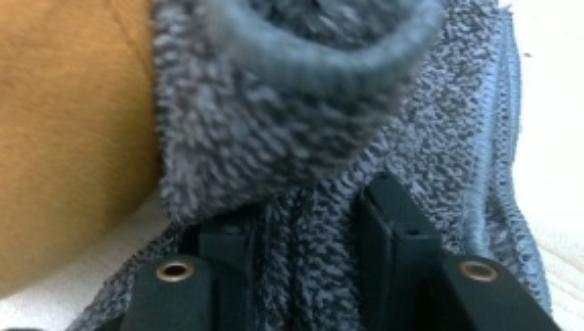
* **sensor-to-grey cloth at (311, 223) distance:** 8.8 centimetres.
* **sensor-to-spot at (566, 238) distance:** 13.0 centimetres.
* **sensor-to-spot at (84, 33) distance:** 7.9 centimetres.
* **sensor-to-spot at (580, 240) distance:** 13.1 centimetres.
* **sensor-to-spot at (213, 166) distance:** 7.4 centimetres.
